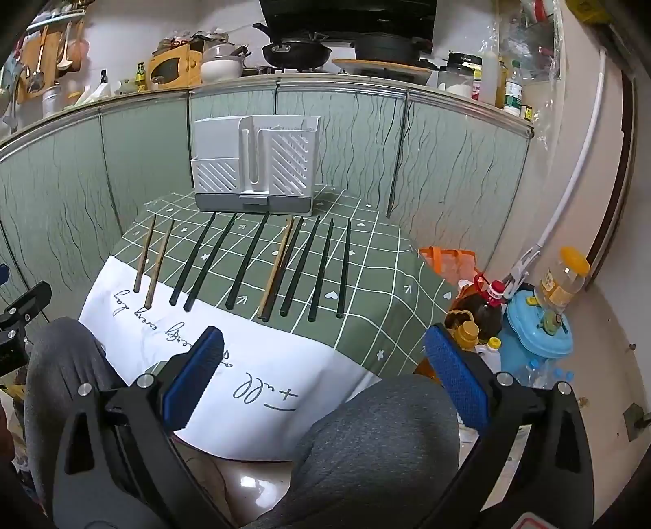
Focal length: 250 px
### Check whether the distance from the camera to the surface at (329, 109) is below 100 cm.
yes

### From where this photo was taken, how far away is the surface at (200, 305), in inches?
~10.6 in

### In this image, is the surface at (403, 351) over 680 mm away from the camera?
no

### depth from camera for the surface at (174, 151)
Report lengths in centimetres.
~87.7 cm

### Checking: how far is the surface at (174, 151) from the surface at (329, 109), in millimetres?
~687 mm

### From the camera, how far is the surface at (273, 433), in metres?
~0.191 m

